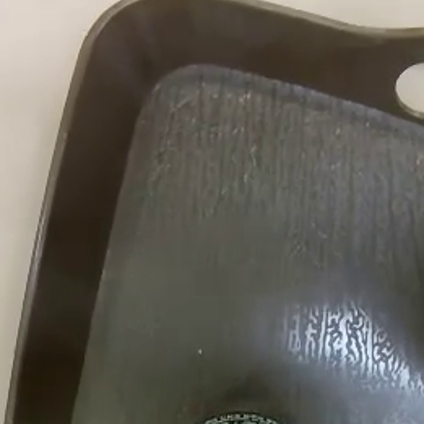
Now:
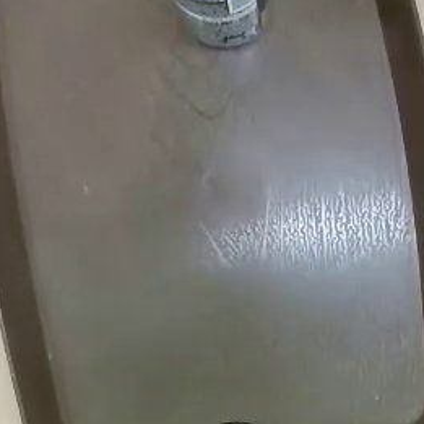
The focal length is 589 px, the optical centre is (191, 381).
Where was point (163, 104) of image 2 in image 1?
out of view
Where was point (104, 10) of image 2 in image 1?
[335, 243]
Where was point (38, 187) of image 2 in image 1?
out of view
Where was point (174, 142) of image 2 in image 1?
out of view
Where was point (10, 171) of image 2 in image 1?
out of view
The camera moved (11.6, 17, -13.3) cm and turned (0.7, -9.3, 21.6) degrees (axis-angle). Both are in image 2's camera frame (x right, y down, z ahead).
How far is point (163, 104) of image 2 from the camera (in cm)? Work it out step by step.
In image 1: out of view, so can't triangulate
Depth by eye: about 33.7 cm
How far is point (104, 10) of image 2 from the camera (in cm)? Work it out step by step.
In image 1: (335, 243)
Lens distortion: too large to triangulate
Depth by eye: about 32.3 cm
